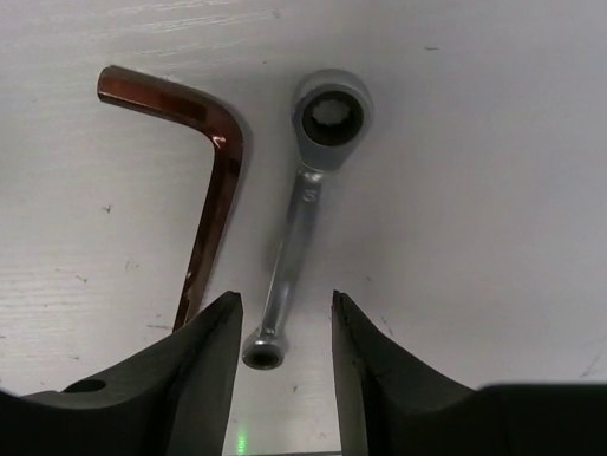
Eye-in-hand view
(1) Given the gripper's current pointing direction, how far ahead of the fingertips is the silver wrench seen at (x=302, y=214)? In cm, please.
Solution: 2.6cm
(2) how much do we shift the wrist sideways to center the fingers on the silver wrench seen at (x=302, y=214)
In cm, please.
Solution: 0.5cm to the right
